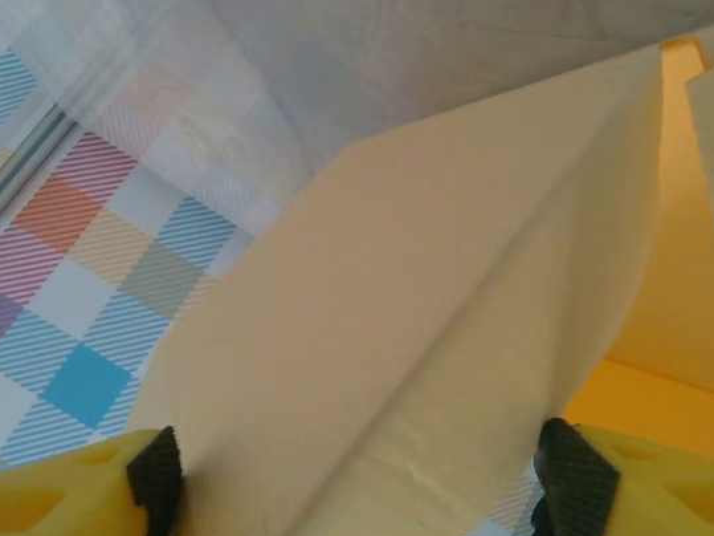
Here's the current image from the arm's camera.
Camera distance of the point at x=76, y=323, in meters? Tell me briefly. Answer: Approximately 0.720 m.
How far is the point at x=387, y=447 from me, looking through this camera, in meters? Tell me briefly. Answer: 0.078 m.
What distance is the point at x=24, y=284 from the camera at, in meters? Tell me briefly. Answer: About 0.712 m.
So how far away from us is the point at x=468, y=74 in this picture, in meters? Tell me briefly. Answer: 0.180 m.
